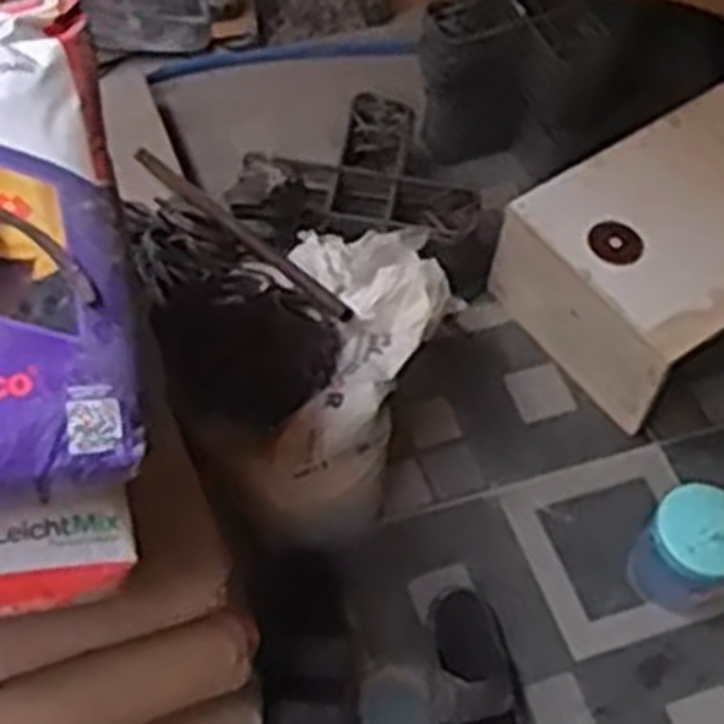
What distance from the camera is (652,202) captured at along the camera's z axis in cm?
191.4

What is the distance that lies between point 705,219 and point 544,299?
0.864ft

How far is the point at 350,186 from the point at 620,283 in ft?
1.465

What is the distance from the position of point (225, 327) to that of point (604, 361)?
59.8 centimetres

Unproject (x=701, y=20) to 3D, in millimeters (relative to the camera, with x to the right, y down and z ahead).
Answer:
(577, -583, 2150)

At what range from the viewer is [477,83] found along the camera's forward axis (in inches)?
81.89

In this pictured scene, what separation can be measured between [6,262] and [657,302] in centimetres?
112.0

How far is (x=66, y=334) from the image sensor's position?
0.916 m

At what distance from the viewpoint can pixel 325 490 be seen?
1608 millimetres

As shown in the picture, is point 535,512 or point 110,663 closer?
point 110,663

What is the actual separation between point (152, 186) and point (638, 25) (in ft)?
2.785

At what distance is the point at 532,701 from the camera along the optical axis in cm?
167.3

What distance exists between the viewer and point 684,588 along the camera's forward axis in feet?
5.798

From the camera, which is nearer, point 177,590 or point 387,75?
point 177,590

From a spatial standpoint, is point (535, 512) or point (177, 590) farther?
point (535, 512)

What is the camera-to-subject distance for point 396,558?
176.6 centimetres

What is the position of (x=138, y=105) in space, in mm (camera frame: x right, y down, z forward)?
(-397, -457, 2174)

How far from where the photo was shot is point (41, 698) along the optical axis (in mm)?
1256

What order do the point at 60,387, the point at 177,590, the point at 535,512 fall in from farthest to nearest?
the point at 535,512, the point at 177,590, the point at 60,387

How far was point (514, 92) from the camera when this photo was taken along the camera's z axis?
2053 mm

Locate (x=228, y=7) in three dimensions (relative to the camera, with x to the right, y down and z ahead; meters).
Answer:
(-0.256, -0.679, 2.356)

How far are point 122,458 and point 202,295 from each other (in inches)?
30.06

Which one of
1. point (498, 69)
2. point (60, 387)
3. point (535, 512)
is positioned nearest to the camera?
point (60, 387)
